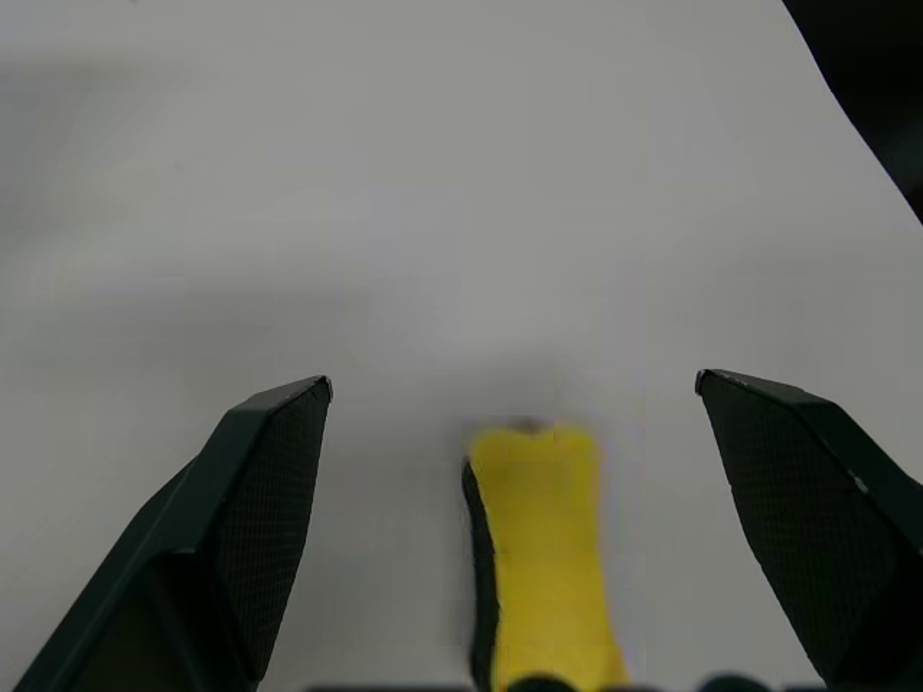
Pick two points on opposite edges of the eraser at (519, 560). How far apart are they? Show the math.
True span ≈ 3.5 cm
Opposite edges: (473, 562), (600, 557)
Apparent span = sqrt((600 - 473)^2 + (562 - 557)^2) = 127 px
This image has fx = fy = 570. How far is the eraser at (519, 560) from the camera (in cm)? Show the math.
Depth = focal length * true span / apparent span = 570 * 3.5 / 127 = 15.7 cm
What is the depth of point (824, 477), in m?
0.069
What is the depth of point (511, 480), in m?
0.162
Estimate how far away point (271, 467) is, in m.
0.075
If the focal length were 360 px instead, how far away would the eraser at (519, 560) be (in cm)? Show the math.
Depth = focal length * true span / apparent span = 360 * 3.5 / 127 = 9.9 cm
